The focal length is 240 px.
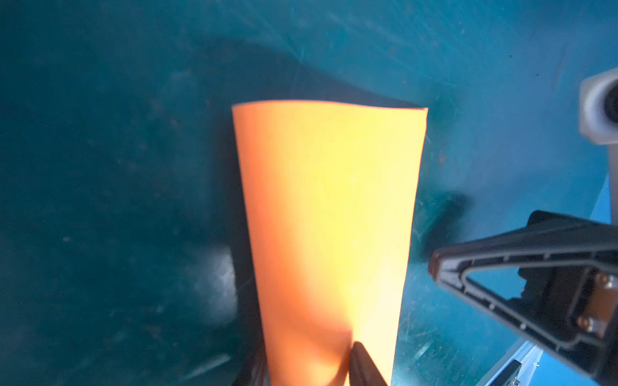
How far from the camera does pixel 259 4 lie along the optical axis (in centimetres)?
6.6

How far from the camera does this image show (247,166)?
0.068 m

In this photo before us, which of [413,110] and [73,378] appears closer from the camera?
[73,378]

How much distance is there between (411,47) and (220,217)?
94 millimetres

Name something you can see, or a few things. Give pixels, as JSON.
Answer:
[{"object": "paper", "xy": [328, 204]}]

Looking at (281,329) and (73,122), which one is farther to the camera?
(281,329)

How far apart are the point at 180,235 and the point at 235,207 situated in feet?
0.055

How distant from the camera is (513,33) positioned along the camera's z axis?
0.133 metres

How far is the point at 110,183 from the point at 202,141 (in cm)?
2.3

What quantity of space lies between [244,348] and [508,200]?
212 mm

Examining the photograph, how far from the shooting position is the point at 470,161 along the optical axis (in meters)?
0.142

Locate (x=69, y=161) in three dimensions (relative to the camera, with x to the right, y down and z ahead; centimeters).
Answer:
(-5.3, -0.6, 5.2)

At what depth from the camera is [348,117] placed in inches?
3.20

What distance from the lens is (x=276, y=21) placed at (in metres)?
0.069

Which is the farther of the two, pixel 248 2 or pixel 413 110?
pixel 413 110

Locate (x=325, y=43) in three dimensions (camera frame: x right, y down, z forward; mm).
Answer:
(5, -43, 78)

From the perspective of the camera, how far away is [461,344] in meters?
0.215

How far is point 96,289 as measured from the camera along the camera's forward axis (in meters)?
0.059
